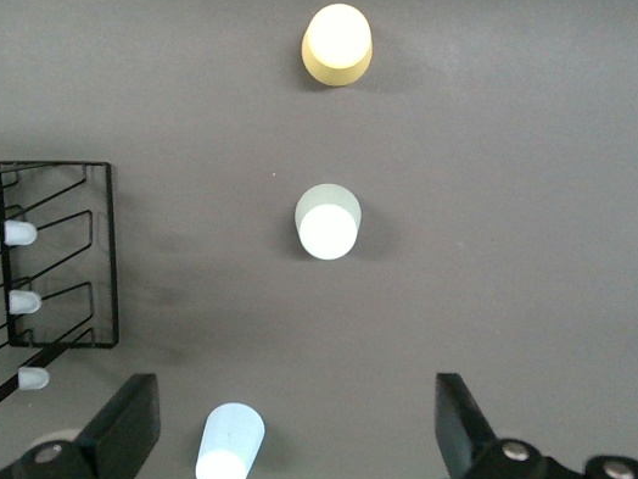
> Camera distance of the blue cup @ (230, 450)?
0.531 m
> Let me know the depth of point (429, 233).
0.548 m
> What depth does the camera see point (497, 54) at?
0.500 m
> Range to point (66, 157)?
0.531 m
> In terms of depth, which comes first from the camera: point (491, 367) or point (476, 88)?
Point (476, 88)
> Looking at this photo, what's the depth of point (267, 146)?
0.526 m
